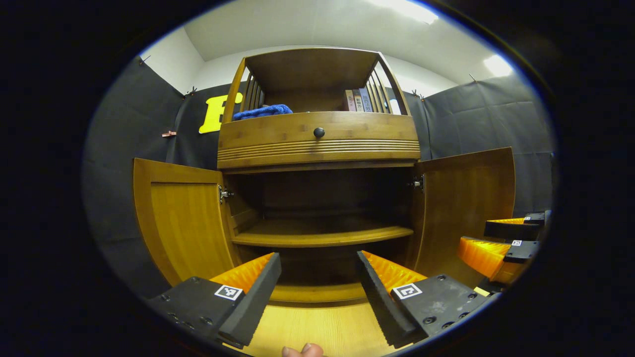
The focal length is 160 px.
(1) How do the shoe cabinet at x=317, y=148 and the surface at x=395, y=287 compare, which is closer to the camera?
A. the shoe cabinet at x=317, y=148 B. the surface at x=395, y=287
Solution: B
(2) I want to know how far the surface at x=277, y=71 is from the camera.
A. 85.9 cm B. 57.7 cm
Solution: B
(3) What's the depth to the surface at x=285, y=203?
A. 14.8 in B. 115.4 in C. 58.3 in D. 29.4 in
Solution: D
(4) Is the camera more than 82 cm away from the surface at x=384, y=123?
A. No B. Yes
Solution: A
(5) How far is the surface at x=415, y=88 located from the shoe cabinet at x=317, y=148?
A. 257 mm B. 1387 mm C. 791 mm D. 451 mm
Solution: B
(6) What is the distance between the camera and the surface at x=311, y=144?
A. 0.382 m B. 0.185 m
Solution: A
